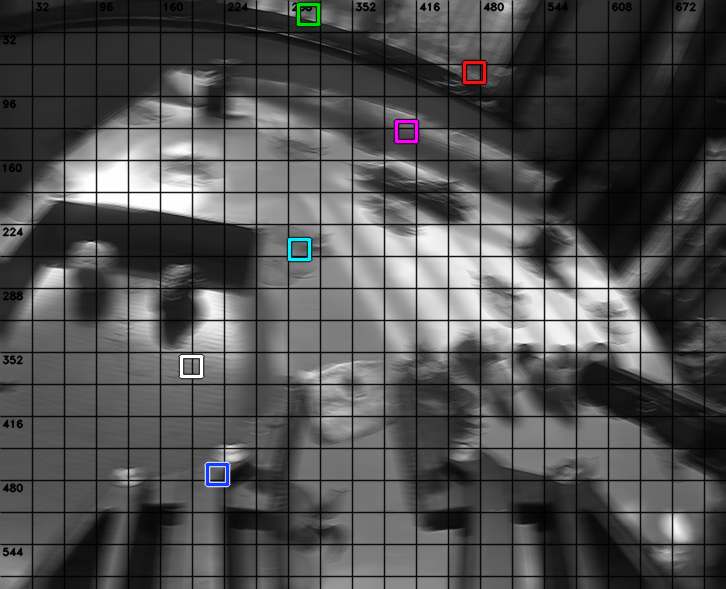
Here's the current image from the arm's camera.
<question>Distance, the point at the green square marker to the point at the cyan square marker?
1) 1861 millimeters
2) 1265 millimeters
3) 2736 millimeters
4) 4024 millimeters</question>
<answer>2</answer>
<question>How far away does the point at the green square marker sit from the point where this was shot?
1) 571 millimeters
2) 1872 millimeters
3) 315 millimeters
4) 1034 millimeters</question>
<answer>4</answer>
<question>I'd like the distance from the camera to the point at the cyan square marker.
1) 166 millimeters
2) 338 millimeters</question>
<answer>2</answer>
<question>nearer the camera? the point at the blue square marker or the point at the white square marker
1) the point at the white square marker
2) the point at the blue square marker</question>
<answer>2</answer>
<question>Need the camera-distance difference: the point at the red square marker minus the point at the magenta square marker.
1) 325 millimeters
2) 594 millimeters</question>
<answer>2</answer>
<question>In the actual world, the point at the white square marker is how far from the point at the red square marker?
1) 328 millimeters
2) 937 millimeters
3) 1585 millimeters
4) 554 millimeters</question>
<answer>3</answer>
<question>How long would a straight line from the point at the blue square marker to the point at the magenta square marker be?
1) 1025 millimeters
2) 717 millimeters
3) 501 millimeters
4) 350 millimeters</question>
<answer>2</answer>
